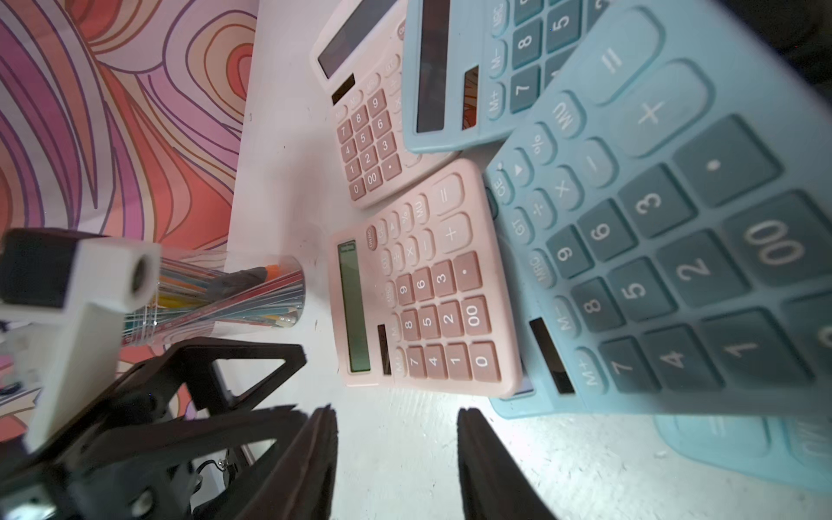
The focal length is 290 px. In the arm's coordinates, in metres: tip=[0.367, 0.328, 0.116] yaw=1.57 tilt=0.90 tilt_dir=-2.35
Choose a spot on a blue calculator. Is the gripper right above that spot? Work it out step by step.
Blue calculator: at (674, 225)
Going straight down, the gripper lands at: (494, 382)
Gap right in the picture ≈ 0.070 m
Gap up in the picture ≈ 0.060 m
Picture right, in the arm's axes = (cos(yaw), sin(yaw)) = (cos(1.57), sin(1.57)) = (0.001, 1.000)
Picture up, in the arm's axes = (-sin(yaw), cos(yaw)) = (-1.000, 0.001)
Move = gap right × picture right + gap up × picture up = 0.070 × (0.001, 1.000) + 0.060 × (-1.000, 0.001) = (-0.060, 0.070) m
New position = tip + move = (0.367, 0.328) + (-0.060, 0.070) = (0.307, 0.398) m
Distance to move = √((-0.060)² + 0.070²) = 0.092 m
Lined up (within 0.02 m)? 0.092 ≥ 0.02, so no
